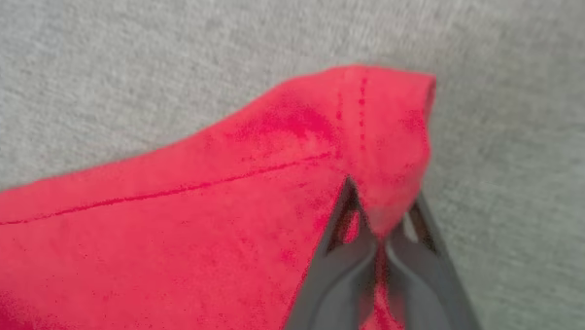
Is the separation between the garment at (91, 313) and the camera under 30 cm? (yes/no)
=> yes
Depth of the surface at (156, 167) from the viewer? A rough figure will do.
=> 14 cm
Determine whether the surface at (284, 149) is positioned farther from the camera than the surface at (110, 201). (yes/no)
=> no
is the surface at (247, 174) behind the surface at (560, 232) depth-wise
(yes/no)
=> yes
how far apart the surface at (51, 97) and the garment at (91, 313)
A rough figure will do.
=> 7 cm
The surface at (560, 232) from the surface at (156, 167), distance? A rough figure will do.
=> 11 cm
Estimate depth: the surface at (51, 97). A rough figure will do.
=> 16 cm
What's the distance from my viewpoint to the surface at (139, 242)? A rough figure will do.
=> 14 cm
